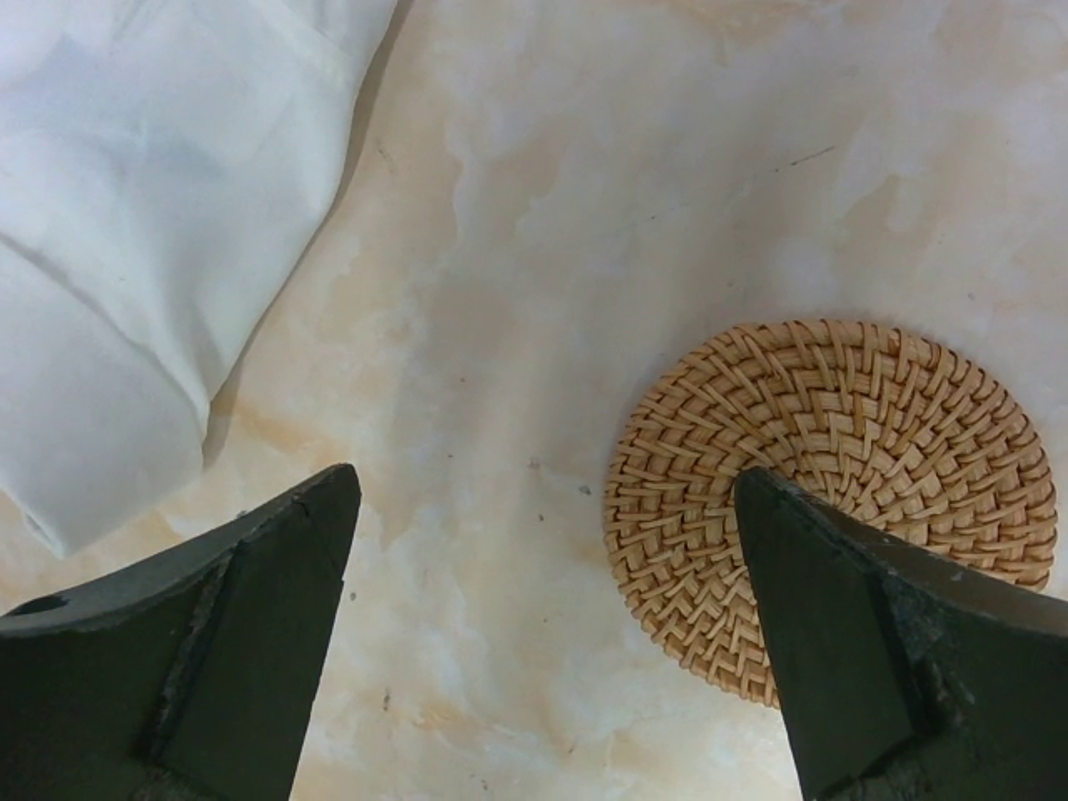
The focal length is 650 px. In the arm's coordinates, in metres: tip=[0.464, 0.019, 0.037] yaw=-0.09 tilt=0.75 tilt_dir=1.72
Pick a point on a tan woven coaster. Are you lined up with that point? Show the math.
Tan woven coaster: pixel (868, 443)
Spot straight below the gripper: (561, 467)
Offset right in the picture: about 0.069 m
Offset up in the picture: about 0.010 m
Picture right, in the arm's axes = (cos(yaw), sin(yaw)) = (cos(-0.09), sin(-0.09)) = (0.996, -0.090)
Picture up, in the arm's axes = (-sin(yaw), cos(yaw)) = (0.090, 0.996)
Move = offset right * picture right + offset up * picture up = 0.069 * (0.996, -0.090) + 0.010 * (0.090, 0.996) = (0.070, 0.004) m
Goal = tip + move = (0.464, 0.019) + (0.070, 0.004) = (0.534, 0.023) m
Length of the move = sqrt(0.070^2 + 0.004^2) = 0.070 m
Lined up (within 0.02 m)? 0.070 >= 0.02, so no
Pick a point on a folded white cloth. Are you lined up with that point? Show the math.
Folded white cloth: pixel (149, 217)
Spot straight below the gripper: (561, 467)
Offset right in the picture: about -0.094 m
Offset up in the picture: about 0.063 m
Picture right, in the arm's axes = (cos(yaw), sin(yaw)) = (cos(-0.09), sin(-0.09)) = (0.996, -0.090)
Picture up, in the arm's axes = (-sin(yaw), cos(yaw)) = (0.090, 0.996)
Move = offset right * picture right + offset up * picture up = -0.094 * (0.996, -0.090) + 0.063 * (0.090, 0.996) = (-0.088, 0.071) m
Goal = tip + move = (0.464, 0.019) + (-0.088, 0.071) = (0.376, 0.090) m
Length of the move = sqrt((-0.088)^2 + 0.071^2) = 0.113 m
Lined up (within 0.02 m)? 0.113 >= 0.02, so no
